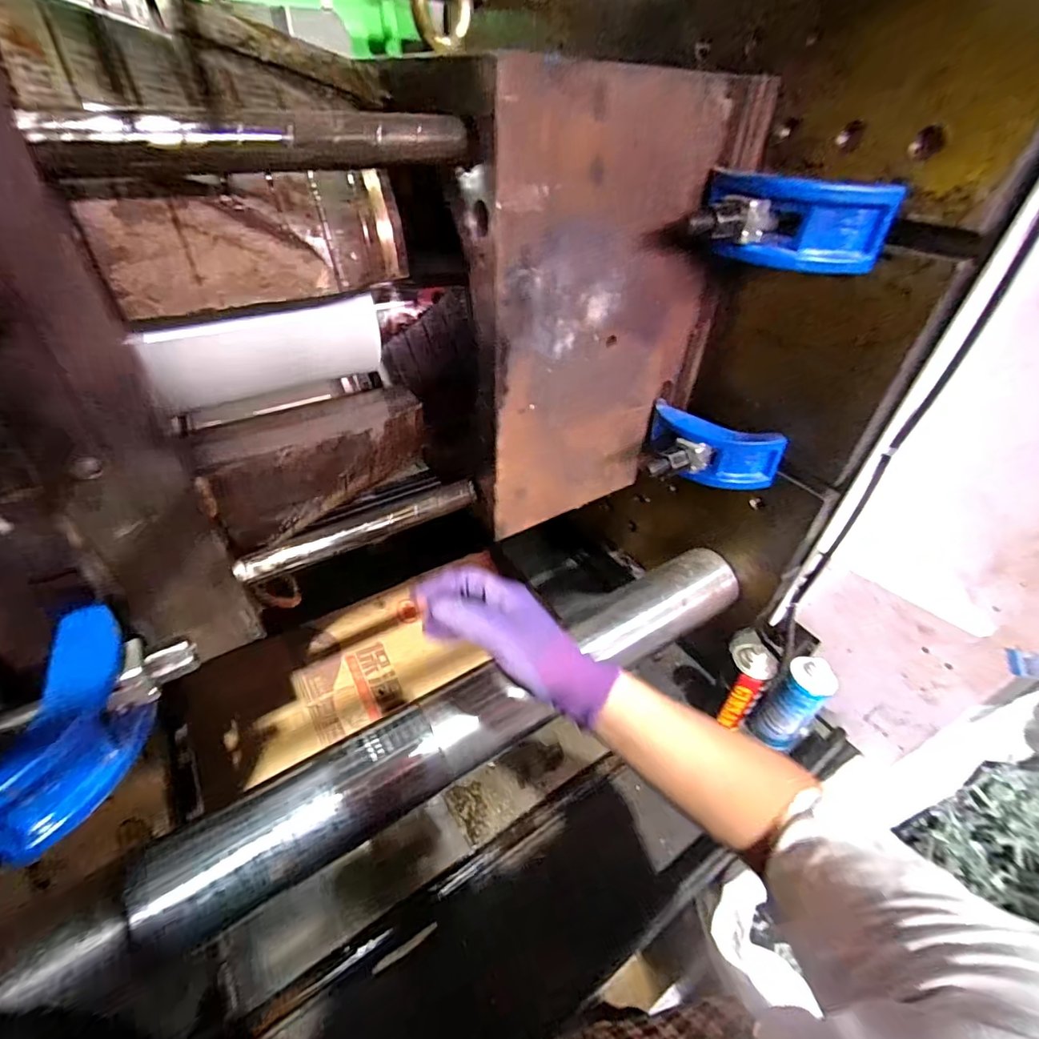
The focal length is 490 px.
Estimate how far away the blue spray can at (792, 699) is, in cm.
79.9
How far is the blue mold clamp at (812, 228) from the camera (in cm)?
49.7
